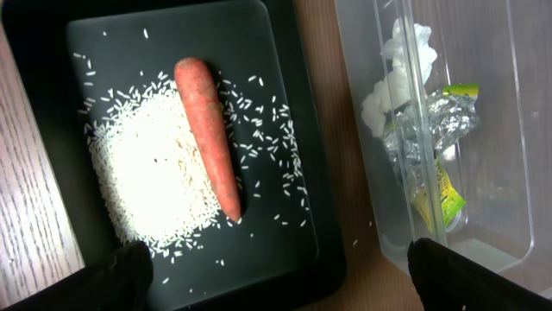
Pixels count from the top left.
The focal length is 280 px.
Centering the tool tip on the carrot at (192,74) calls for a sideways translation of 7 cm left.
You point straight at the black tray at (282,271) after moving 0 cm right and 14 cm down.
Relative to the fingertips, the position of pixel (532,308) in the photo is lower.
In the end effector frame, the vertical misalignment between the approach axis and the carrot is 3 cm up.
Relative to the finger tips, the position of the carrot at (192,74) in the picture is higher.
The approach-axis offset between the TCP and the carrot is 15 cm.
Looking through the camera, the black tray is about 27 cm away.
